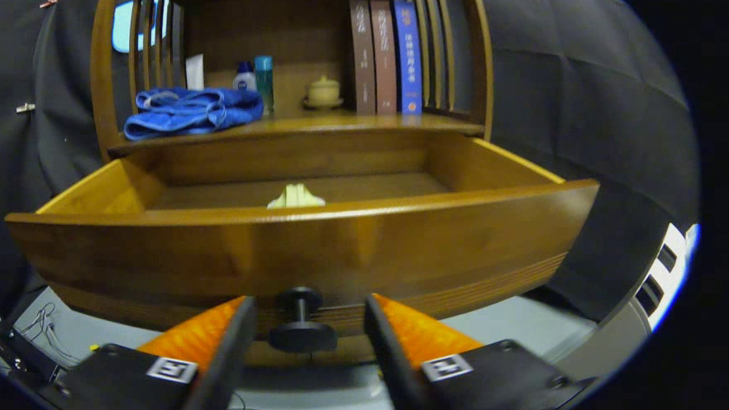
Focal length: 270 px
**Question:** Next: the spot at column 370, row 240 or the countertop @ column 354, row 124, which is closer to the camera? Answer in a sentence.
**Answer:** In this photo, of the spot at column 370, row 240 and the countertop @ column 354, row 124, the one closer to the camera is the spot at column 370, row 240.

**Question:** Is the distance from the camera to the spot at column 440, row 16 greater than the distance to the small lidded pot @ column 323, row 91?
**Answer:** No.

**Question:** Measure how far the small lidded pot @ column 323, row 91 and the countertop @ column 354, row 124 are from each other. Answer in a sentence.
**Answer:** From the small lidded pot @ column 323, row 91 to the countertop @ column 354, row 124 it is 24.1 cm.

